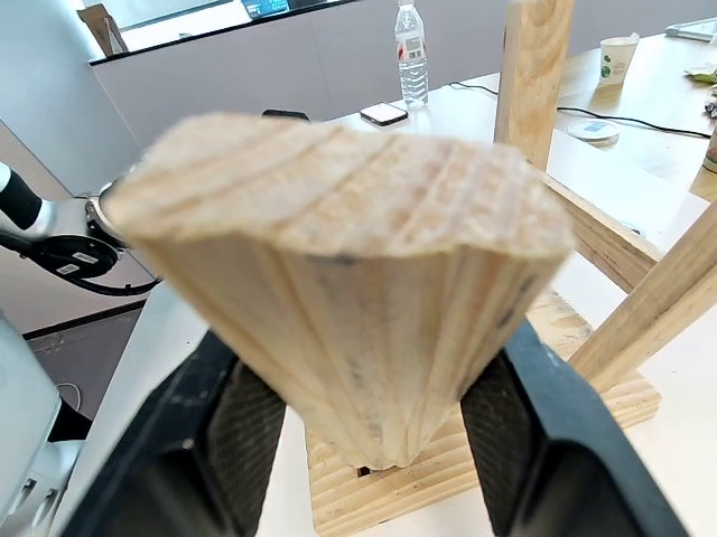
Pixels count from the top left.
Question: What's farther from the viewpoint: the spot at pixel (73, 210) or the spot at pixel (655, 144)?
Answer: the spot at pixel (655, 144)

Question: How far apart, point to point, are the spot at pixel (77, 243) and the spot at pixel (485, 380)? A rough figure will do.
Answer: 43 centimeters

Question: Give an estimate of the distance between the spot at pixel (519, 122) and the spot at pixel (73, 210). A rough figure will do.
Answer: 43 centimeters

Question: What's the range from the camera to the spot at pixel (77, 243)? A rough figure will do.
Answer: 35 centimeters

Question: Need to know the nearer one: the spot at pixel (485, 380) or the spot at pixel (519, 122).
Answer: the spot at pixel (485, 380)

Question: How far does the camera sit from the spot at pixel (623, 57)? A rough figure will do.
Answer: 73 centimeters

Question: i need the depth for the spot at pixel (379, 373)
A rough figure will do.
Answer: 6 centimeters

